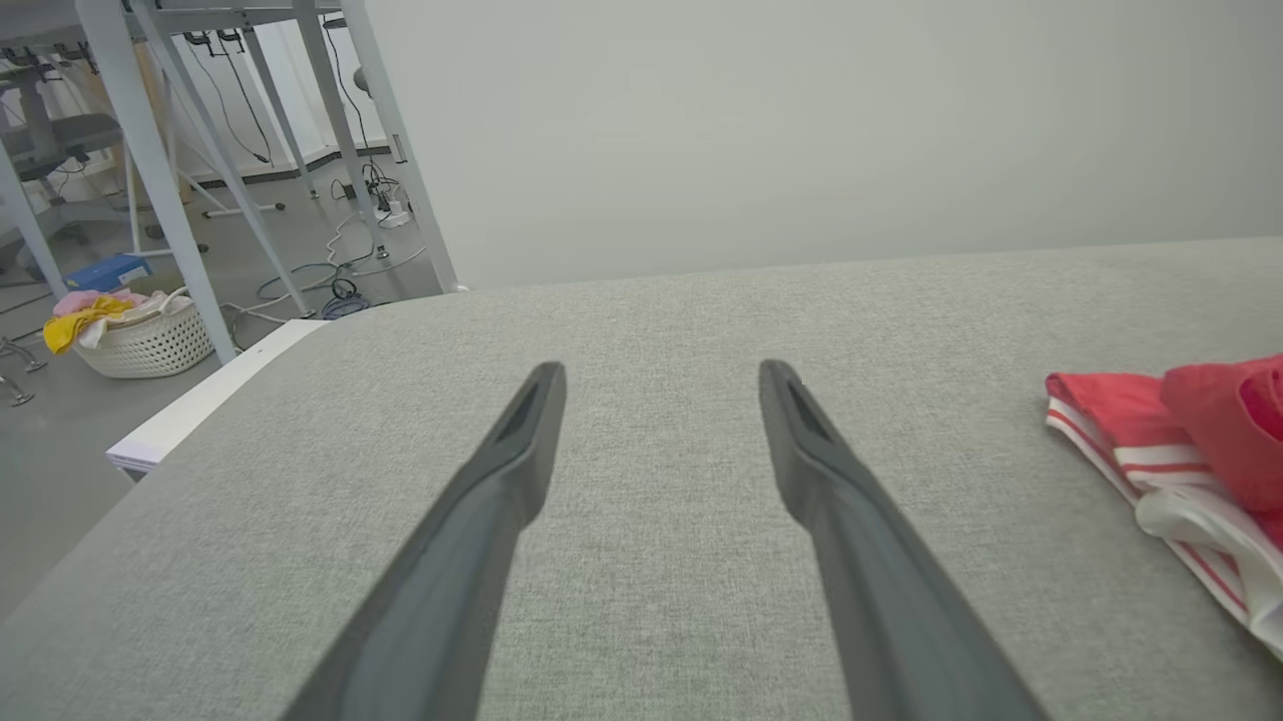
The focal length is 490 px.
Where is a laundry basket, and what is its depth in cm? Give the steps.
Location: (148, 348)
Edges: (132, 323), (159, 375)
Apparent size = √((159 − 132)² + (375 − 323)²) = 59 px
True size ≈ 12.6 cm
Depth = focal length × true size ÷ apparent size = 490 × 12.6 ÷ 59 = 104.6 cm
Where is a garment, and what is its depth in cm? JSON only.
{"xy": [108, 303], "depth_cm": 105.7}
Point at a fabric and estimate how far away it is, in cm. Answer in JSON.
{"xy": [666, 612], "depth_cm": 18.3}
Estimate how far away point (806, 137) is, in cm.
55.7
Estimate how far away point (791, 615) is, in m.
0.177
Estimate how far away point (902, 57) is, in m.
0.502
